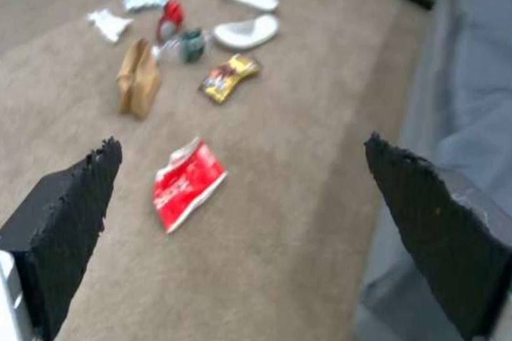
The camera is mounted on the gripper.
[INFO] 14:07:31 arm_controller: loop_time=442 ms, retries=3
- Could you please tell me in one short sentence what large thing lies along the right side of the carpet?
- A large piece of grey-blue fabric lies along the right side of the carpet.
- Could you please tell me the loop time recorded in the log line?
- 442 ms
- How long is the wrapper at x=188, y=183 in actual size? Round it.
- About 6 inches.
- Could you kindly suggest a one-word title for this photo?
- Litter
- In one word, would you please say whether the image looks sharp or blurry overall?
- Blurry
